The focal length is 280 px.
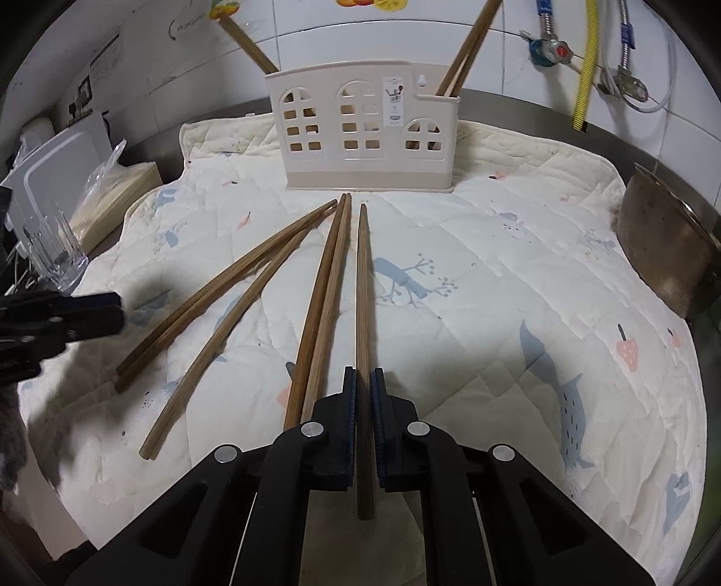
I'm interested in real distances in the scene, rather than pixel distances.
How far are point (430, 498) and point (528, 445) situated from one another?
8.0 centimetres

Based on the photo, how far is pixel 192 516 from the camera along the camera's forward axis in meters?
0.05

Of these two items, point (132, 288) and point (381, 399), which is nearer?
point (381, 399)

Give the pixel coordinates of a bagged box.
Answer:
[113,194]

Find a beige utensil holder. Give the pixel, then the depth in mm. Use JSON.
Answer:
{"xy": [365, 131], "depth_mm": 233}

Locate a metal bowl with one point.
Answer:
(663, 244)

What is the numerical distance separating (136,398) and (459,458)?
0.597ft

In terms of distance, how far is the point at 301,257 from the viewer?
20.6cm

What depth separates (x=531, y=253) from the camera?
7.70 inches

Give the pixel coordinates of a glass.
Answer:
[54,248]

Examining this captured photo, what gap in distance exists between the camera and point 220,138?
357mm

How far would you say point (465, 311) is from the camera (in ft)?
0.53

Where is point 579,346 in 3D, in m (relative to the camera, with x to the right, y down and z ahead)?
(0.138, 0.025, 0.132)

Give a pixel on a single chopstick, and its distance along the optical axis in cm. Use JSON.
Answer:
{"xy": [363, 289], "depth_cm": 16.9}

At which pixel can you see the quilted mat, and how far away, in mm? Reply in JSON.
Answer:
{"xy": [518, 280], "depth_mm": 176}

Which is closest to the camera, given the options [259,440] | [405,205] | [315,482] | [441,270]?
[315,482]

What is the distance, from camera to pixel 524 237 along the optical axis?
21.2 cm

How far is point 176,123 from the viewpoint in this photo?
386 millimetres

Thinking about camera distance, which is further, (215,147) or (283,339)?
(215,147)

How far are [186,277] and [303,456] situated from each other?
0.665ft

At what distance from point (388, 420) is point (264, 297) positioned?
0.12 m

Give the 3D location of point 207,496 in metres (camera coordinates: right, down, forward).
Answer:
(-0.038, 0.047, 0.049)

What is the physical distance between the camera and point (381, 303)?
0.557 feet
